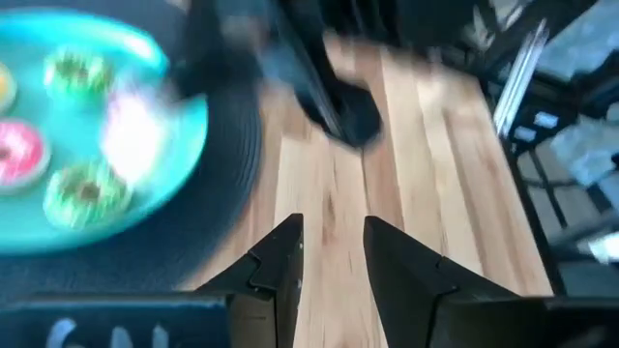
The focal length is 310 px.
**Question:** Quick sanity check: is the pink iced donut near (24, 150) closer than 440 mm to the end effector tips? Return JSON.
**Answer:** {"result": true}

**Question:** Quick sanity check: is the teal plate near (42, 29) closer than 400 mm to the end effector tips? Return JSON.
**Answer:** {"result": true}

